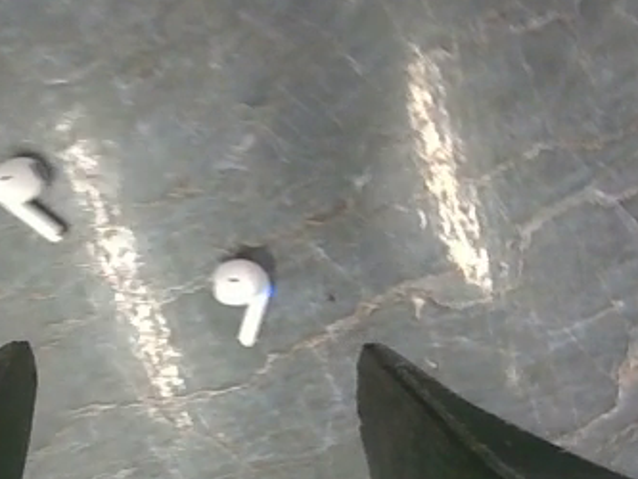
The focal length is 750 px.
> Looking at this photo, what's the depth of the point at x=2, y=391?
About 116 mm
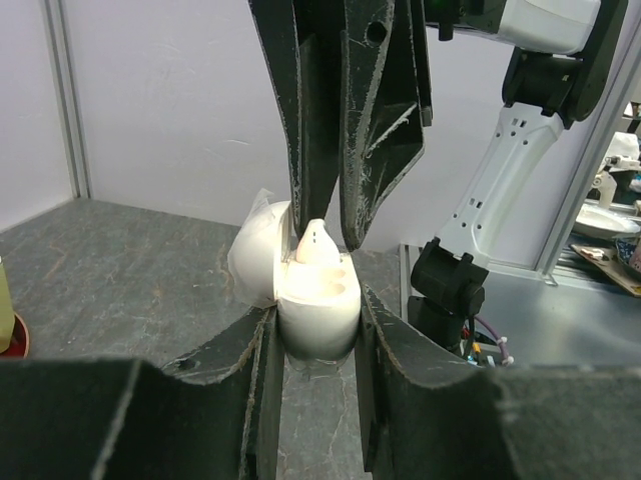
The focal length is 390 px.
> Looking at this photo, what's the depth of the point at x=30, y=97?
About 727 mm
